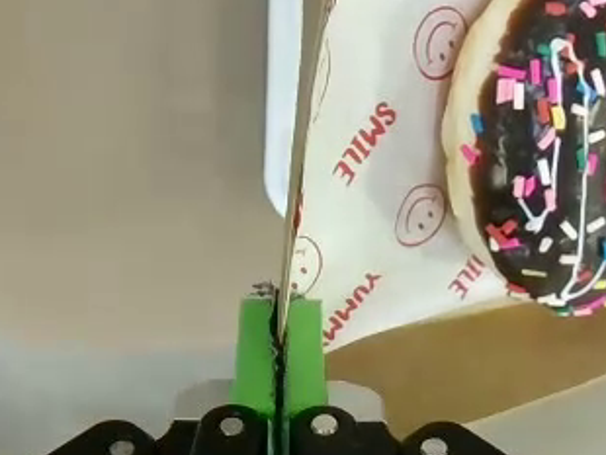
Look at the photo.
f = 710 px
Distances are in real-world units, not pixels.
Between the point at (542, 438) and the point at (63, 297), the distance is 1.794 m.
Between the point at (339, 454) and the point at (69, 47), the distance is 0.407 m.
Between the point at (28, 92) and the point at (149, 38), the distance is 0.095 m.
